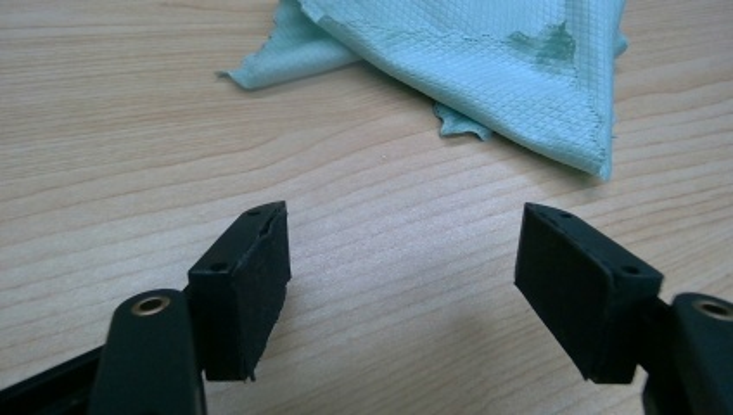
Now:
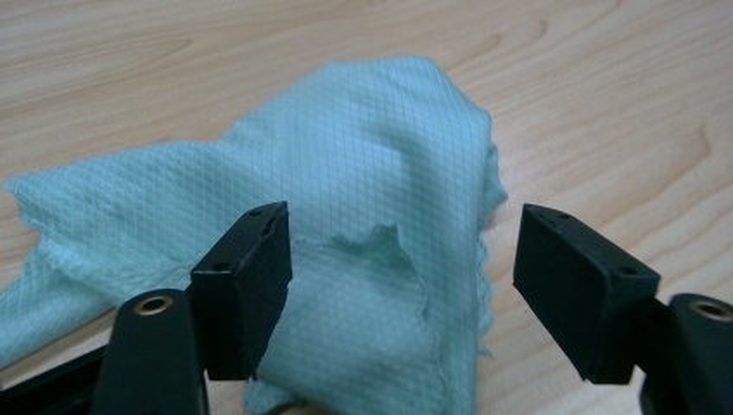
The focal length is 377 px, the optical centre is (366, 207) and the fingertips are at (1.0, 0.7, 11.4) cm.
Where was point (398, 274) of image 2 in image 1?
[560, 57]
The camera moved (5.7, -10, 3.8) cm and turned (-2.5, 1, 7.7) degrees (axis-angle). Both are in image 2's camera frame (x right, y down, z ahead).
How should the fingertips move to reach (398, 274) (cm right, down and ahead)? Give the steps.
Same point in image 1: (560, 57)
Lens distortion: small
Without the rotation = (560, 57) rotated by (2.5, -1, -7.7) degrees = (532, 14)
Parallax in y = 14 − 274 = -260 px
Pixels from centre = 14 − 207 = -193 px
Depth = (focal length × move down − pixels from centre × move ahead) / parallax = (377 × (-10) − (-193) × 3.8) / (-260) = (-3770 − (-733.4)) / (-260) = -3036.6 / (-260) = 11.7 cm
Right of the camera = (x − centre x) × depth / focal length = (398 − 366) × 11.7 / 377 = 1.0 cm
Down from the camera = (y − centre y) × depth / focal length = (274 − 207) × 11.7 / 377 = 2.1 cm
From the fingertips = (right, down, depth) − fingertips = (1.0, 2.1, 11.7) − (1.0, 0.7, 11.4) = (0.0, 1.4, 0.3) cm
Between the fingers? maybe
